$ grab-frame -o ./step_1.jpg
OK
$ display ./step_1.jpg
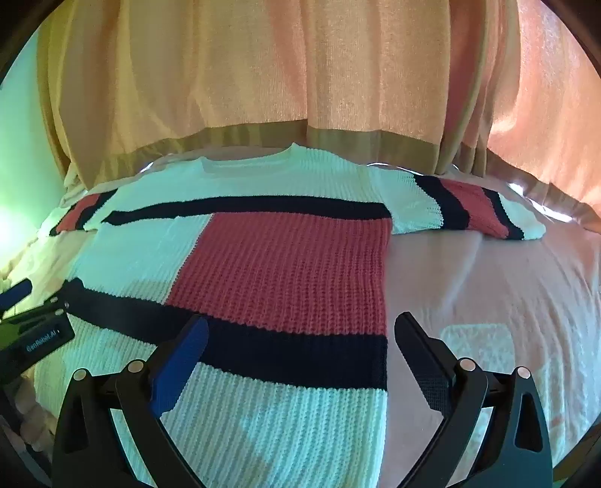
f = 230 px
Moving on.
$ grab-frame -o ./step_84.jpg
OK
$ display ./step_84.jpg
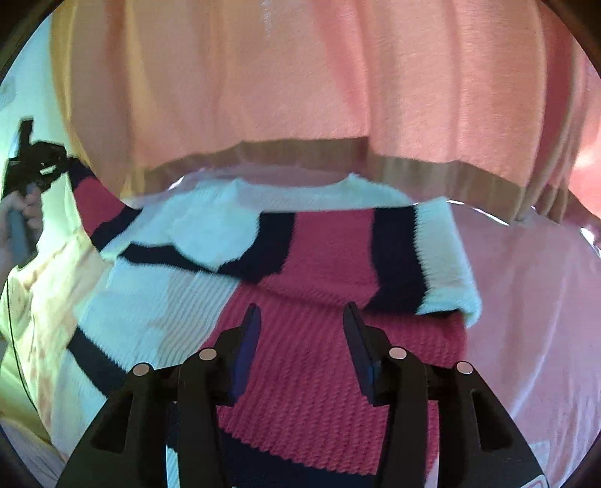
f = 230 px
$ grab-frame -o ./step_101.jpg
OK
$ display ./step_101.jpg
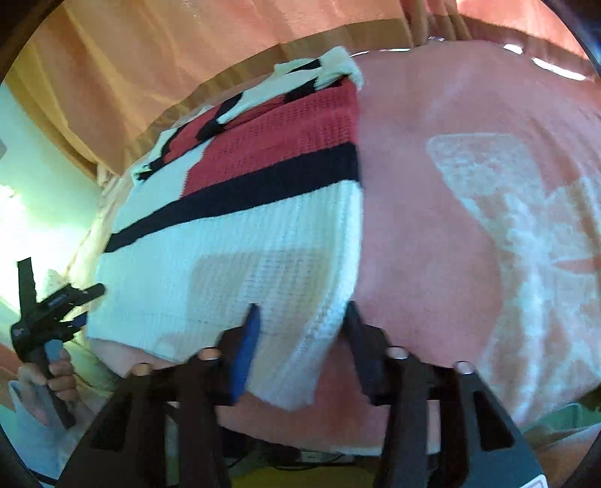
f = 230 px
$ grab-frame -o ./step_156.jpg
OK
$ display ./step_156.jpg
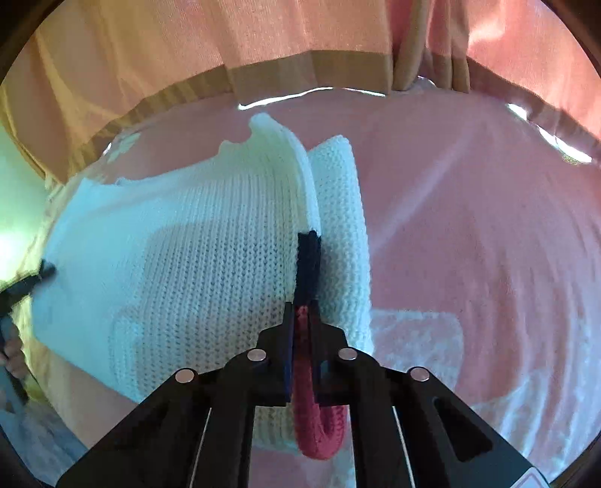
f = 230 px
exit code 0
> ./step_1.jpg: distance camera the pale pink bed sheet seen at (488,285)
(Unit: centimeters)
about 22.1 cm
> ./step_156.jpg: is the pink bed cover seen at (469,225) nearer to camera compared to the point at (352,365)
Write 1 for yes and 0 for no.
0
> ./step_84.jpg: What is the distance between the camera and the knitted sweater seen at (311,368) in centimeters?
about 16.0 cm
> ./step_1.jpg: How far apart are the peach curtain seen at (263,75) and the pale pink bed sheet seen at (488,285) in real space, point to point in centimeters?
about 50.7 cm
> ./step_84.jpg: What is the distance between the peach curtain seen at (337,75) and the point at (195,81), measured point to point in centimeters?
about 23.3 cm
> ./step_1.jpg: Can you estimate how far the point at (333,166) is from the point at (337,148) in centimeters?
about 4.4 cm
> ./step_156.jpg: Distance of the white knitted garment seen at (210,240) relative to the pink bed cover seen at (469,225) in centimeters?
about 21.9 cm
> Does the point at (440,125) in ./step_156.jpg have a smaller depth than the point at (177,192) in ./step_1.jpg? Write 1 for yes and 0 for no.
1
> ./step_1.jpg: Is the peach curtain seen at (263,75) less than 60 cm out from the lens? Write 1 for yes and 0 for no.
1
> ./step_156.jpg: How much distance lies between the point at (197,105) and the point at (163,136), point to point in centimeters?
about 8.8 cm
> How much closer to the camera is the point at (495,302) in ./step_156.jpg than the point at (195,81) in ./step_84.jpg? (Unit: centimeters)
14.8 cm
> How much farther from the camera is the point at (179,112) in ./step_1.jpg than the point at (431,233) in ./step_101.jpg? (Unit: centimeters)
26.3 cm
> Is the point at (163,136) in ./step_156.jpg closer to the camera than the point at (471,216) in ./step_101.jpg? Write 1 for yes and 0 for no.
0
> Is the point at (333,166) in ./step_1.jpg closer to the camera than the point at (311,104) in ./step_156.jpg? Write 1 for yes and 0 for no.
0
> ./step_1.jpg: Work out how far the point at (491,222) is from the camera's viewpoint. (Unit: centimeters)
about 27.5 cm
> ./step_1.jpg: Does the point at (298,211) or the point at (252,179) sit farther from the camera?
the point at (252,179)
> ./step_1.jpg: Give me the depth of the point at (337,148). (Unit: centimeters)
about 40.5 cm
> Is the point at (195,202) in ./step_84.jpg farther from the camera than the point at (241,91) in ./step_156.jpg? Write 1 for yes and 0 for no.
1
